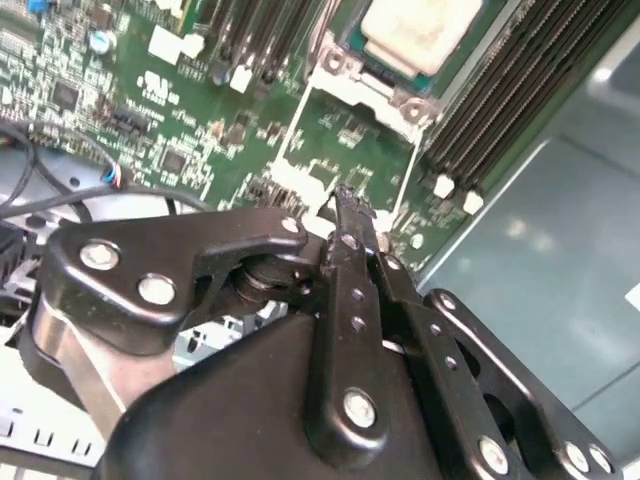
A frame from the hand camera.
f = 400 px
How far do you reckon the surface at (622, 329) is from the surface at (93, 39) in metres?
Answer:
Measured point to point, the surface at (622, 329) and the surface at (93, 39) are 0.240 m apart.
Distance of the cpu cover seen at (368, 98) from the lens in metres?
Answer:
Relative to the camera, the cpu cover seen at (368, 98) sits at a depth of 0.189 m.
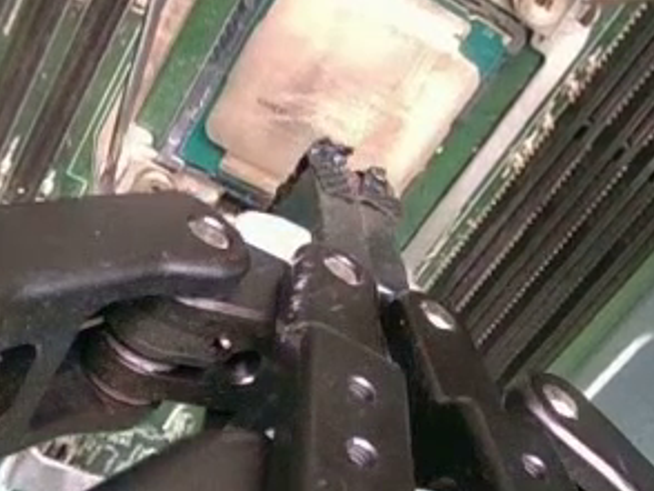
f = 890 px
How far do you reckon the surface at (603, 83) is from the flat silvery chip seen at (352, 69) in metres?
Answer:
Measured point to point, the surface at (603, 83) and the flat silvery chip seen at (352, 69) are 0.052 m apart.
Distance of the flat silvery chip seen at (352, 69) from the lens in metres?
Answer:
Relative to the camera, the flat silvery chip seen at (352, 69) sits at a depth of 0.168 m.
